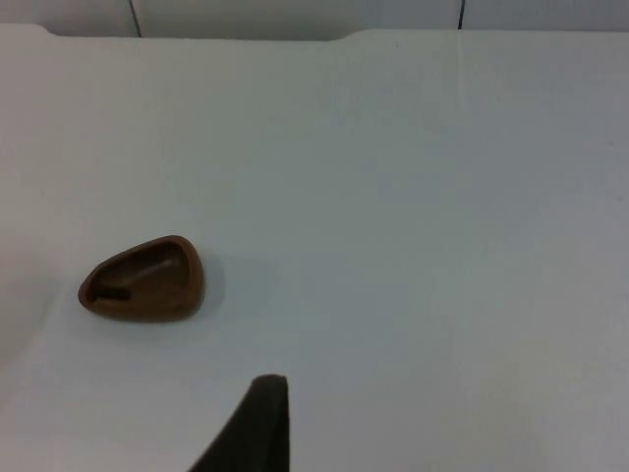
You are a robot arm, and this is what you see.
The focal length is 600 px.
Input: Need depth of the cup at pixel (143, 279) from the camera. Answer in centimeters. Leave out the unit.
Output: 48.0
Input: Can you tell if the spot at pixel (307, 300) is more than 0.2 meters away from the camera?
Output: Yes
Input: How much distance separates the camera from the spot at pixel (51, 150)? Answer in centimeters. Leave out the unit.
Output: 60.5
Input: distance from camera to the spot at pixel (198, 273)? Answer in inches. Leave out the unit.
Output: 18.1
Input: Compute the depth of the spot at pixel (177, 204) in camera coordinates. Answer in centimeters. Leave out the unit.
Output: 54.9
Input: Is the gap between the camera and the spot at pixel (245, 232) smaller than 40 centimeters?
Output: No
